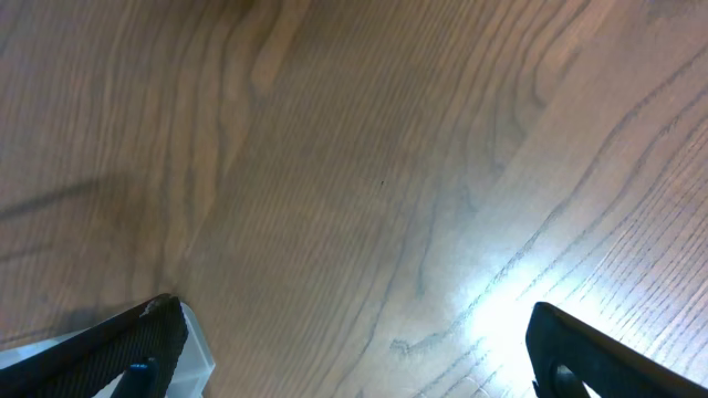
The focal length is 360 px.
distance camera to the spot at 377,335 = 28.9 centimetres
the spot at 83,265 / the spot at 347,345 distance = 23.6 centimetres
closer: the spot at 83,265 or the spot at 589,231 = the spot at 589,231
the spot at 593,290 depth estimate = 26.4 centimetres
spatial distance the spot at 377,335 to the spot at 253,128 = 18.9 centimetres
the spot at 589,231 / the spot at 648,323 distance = 8.6 centimetres
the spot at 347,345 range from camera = 29.4 centimetres
